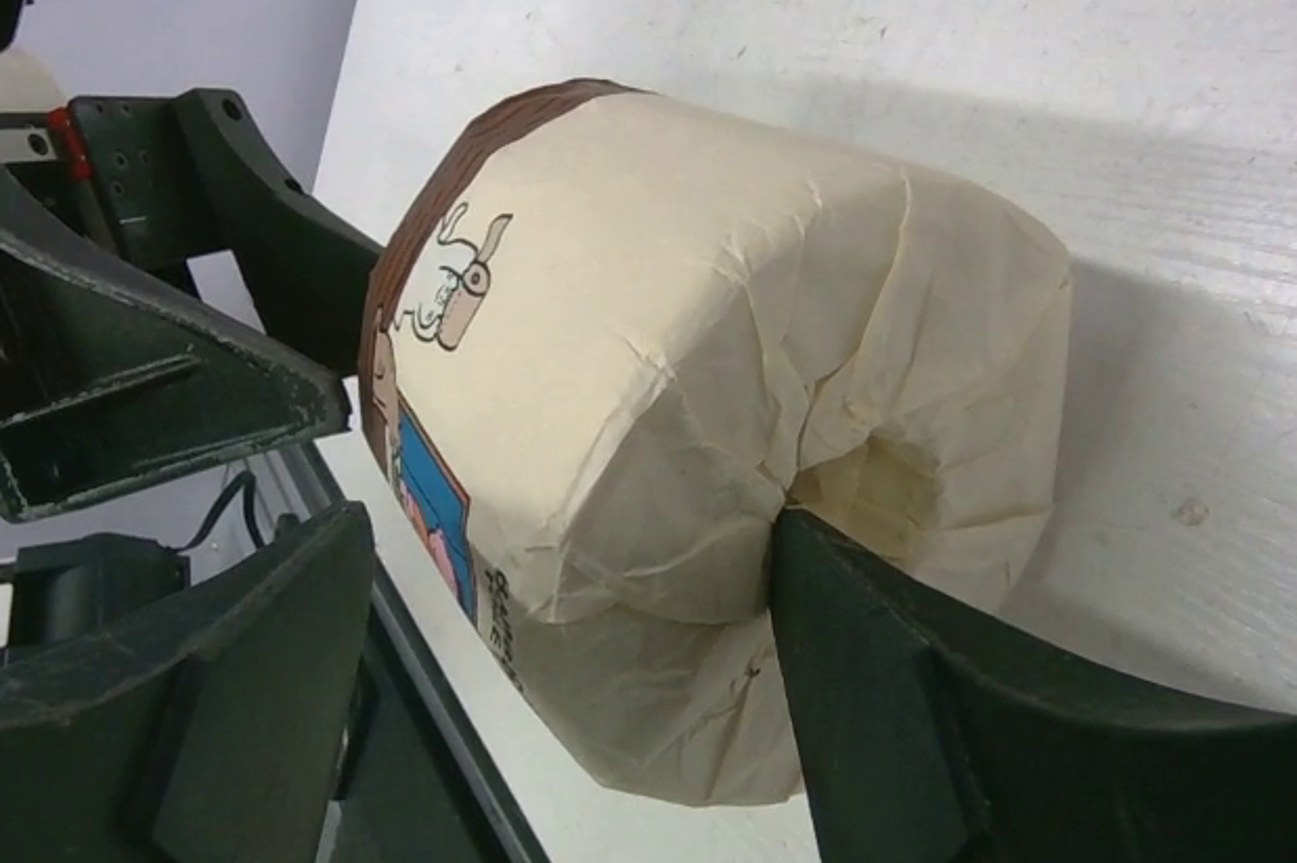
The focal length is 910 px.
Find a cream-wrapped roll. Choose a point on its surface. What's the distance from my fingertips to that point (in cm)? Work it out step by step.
Where the fingertips would meet: at (567, 525), depth ≈ 14.9 cm
Cream-wrapped roll: at (719, 319), depth ≈ 12.1 cm
Forward = object depth − fingertip depth = 12.1 − 14.9 = -2.8 cm
Right of the fingertips ≈ 2.1 cm
Down from the fingertips ≈ -3.1 cm
Straight-line distance = √(forward² + right² + down²) = √((-2.8)² + 2.1² + (-3.1)²) = 4.7 cm
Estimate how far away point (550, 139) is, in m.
0.170
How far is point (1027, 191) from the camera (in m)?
0.186
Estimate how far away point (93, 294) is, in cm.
20.7
